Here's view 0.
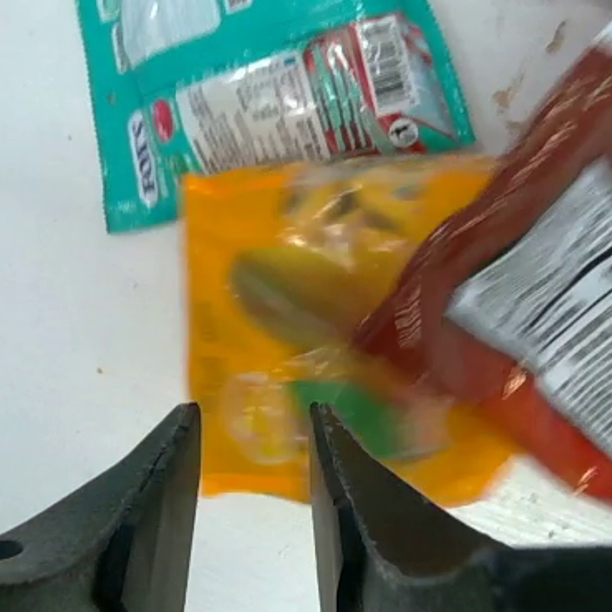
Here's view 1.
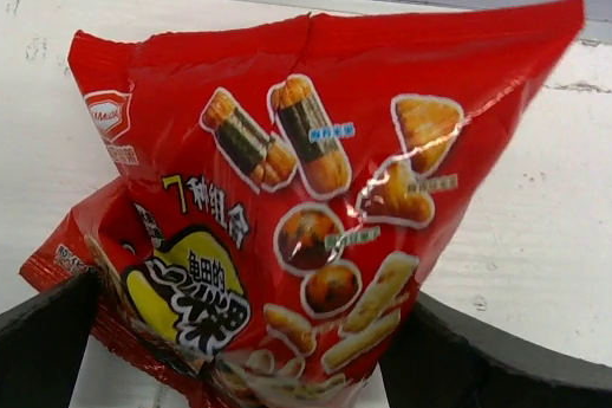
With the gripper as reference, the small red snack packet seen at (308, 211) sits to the right.
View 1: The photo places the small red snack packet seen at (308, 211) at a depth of 3.0 inches.
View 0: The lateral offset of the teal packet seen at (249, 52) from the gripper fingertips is 0.3 inches to the left.
